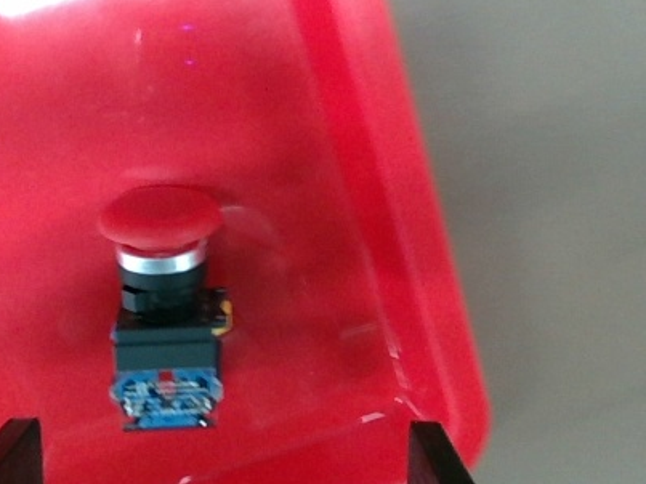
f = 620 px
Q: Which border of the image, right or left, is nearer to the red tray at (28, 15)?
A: left
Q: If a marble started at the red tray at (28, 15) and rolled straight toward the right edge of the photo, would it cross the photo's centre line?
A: yes
